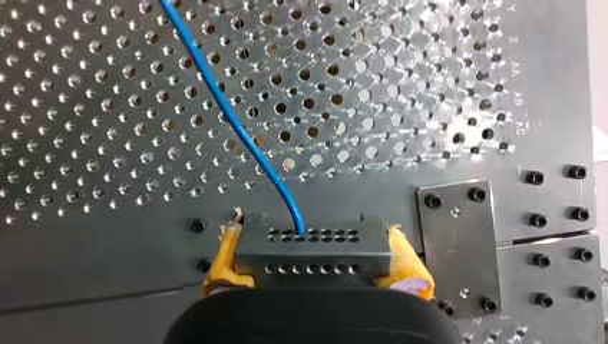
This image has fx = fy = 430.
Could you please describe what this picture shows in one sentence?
A gripper with yellow-covered fingers is positioned over a grey metal board full of holes, with a blue cable running across it and black bolts to the right.
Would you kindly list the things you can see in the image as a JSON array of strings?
["grey metal board with many holes", "blue cable", "dark block with rows of holes", "yellow-covered gripper fingers", "black bolts", "bolted metal plate", "printed letters"]
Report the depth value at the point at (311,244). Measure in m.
0.117 m
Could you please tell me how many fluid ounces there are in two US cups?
16 fluid ounces
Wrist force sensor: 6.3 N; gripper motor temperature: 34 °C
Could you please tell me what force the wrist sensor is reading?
6.3 N
